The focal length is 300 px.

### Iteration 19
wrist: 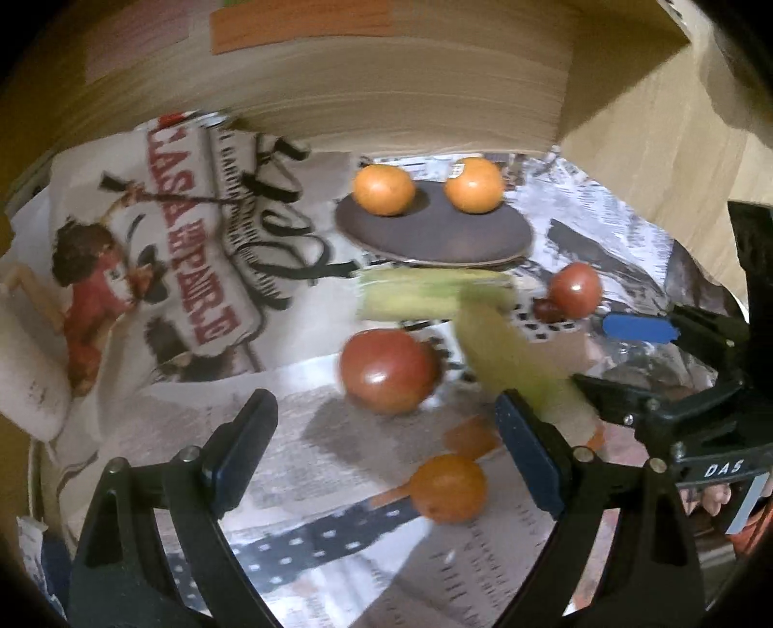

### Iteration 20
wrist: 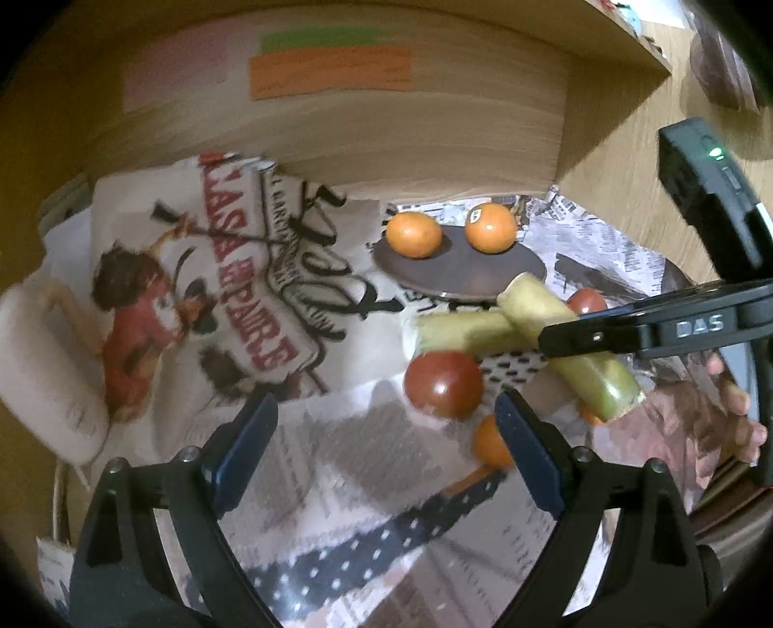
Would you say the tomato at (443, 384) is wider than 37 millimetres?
Yes

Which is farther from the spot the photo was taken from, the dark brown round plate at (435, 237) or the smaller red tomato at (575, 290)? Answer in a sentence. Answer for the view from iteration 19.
Of the dark brown round plate at (435, 237) and the smaller red tomato at (575, 290), the more remote from the camera is the dark brown round plate.

